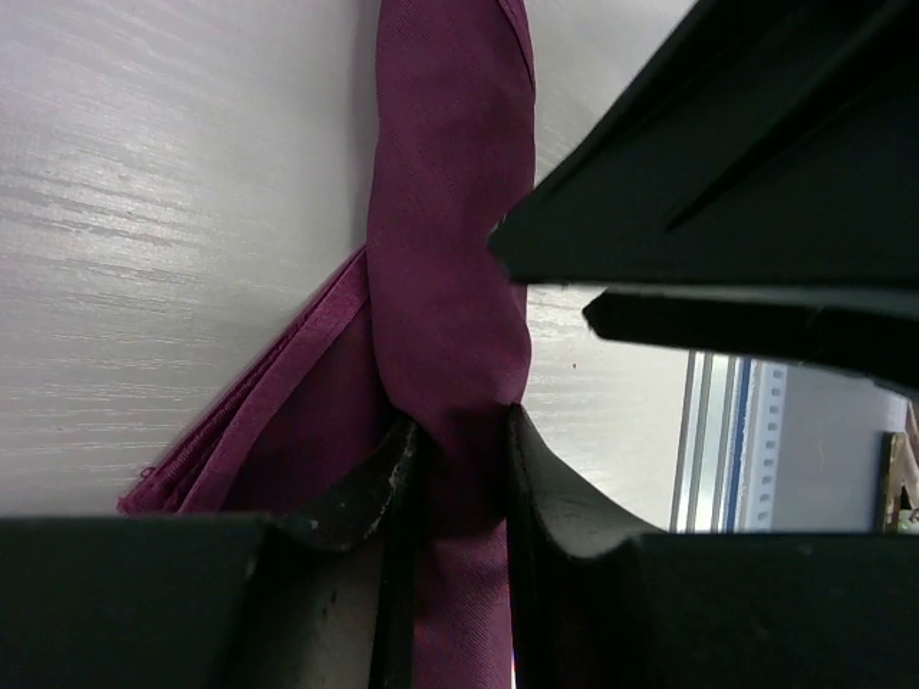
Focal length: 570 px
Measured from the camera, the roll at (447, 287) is 13 centimeters away.
